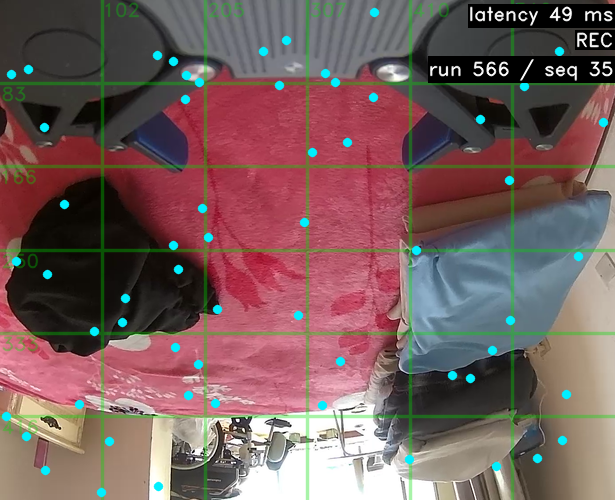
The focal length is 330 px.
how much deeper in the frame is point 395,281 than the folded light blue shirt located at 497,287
Roughly 93 millimeters

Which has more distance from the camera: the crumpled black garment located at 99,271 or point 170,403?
Point 170,403

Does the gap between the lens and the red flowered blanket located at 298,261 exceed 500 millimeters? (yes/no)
No

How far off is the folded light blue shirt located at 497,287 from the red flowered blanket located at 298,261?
Roughly 209 millimeters

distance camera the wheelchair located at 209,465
Roughly 1743 millimeters

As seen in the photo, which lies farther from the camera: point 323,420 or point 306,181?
Point 323,420

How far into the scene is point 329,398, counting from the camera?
Roughly 646 millimeters

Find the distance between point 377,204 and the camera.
Roughly 298 millimeters

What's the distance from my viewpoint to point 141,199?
Roughly 266 millimeters

